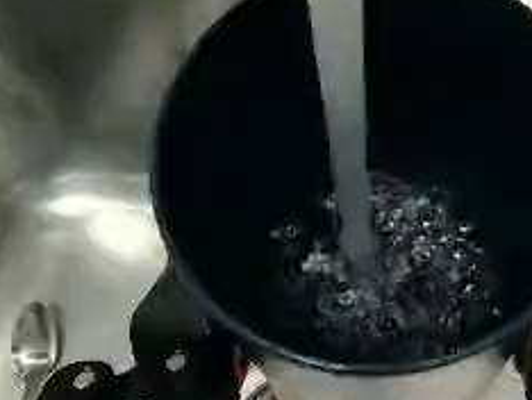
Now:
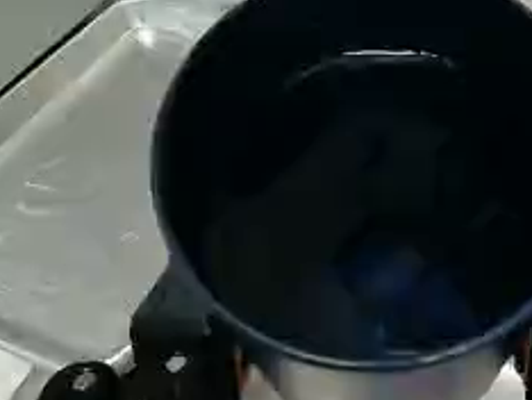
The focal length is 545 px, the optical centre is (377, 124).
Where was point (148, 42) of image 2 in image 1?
out of view
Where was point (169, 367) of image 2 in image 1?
on the gripper
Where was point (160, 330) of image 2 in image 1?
on the gripper
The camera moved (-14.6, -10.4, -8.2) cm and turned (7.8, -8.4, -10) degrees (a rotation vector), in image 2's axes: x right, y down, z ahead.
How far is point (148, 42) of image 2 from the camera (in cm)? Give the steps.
Same point in image 1: out of view, so can't triangulate
Depth by eye ≈ 54.8 cm
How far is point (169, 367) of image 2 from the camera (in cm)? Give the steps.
Same point in image 1: it moves with the camera, so can't triangulate
Depth by eye ≈ 12.0 cm
